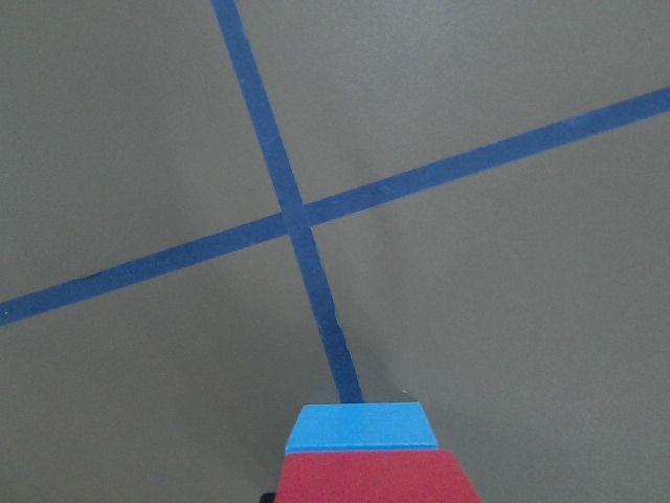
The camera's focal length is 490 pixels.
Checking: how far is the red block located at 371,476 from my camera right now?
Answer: Roughly 13.5 centimetres from the viewpoint.
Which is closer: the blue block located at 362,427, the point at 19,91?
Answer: The blue block located at 362,427 is nearer the lens.
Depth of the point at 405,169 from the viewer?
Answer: 21.0 centimetres or so.
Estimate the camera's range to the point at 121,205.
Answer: Maybe 21.7 centimetres.
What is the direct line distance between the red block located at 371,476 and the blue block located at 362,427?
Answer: Straight line: 4.0 centimetres.
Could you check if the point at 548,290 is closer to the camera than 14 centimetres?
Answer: no
